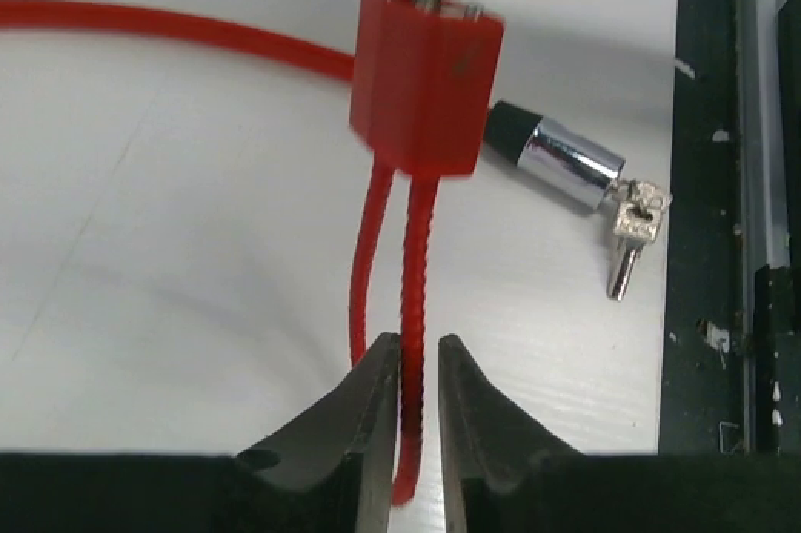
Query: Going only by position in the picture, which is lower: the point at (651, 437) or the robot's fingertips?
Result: The point at (651, 437) is lower in the picture.
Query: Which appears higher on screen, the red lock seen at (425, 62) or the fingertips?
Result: The red lock seen at (425, 62) is higher in the image.
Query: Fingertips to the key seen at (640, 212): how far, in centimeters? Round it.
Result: That's about 14 cm.
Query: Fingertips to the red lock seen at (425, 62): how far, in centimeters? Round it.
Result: That's about 7 cm.
